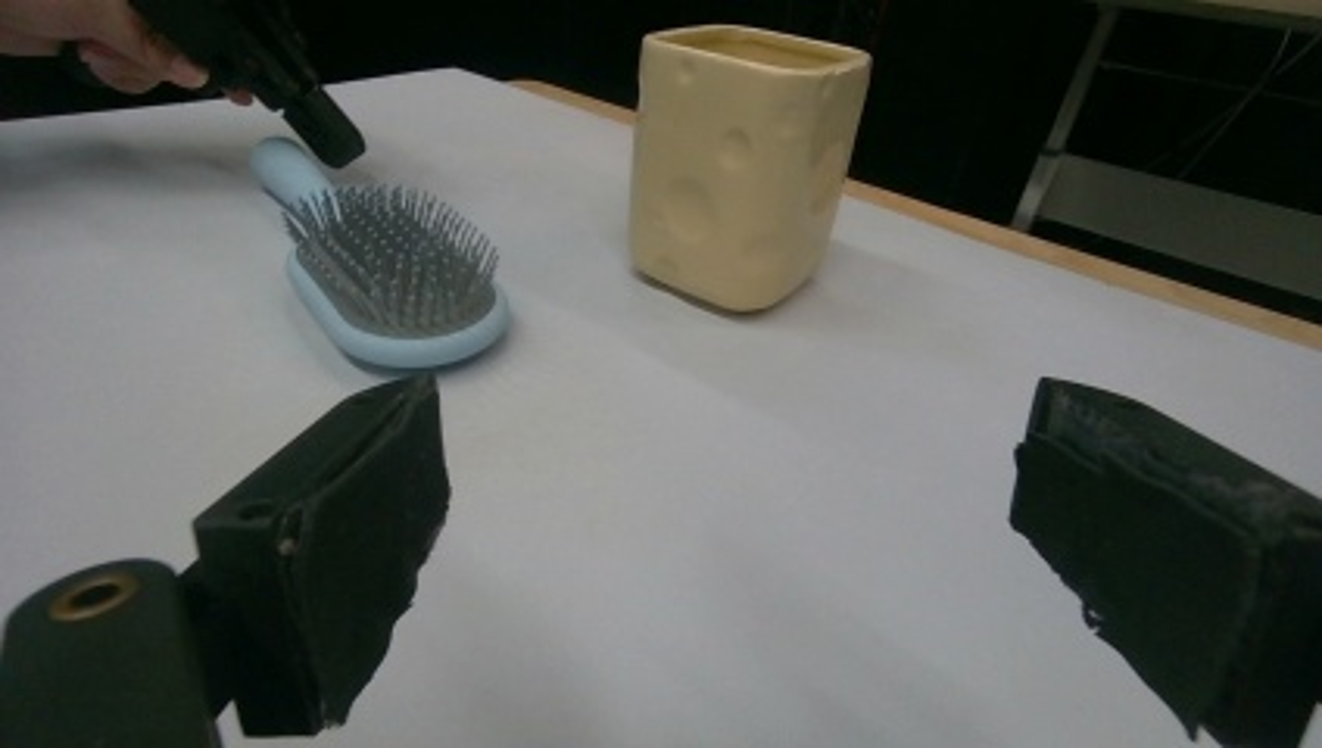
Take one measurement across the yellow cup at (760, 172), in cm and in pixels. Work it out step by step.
Actual size ≈ 9.9 cm
Opposite edges: (633, 147), (844, 189)
Size in the image = √((844 − 633)² + (189 − 147)²) = 215 px
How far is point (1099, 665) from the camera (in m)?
0.184
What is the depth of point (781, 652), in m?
0.179
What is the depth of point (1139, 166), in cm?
156.9
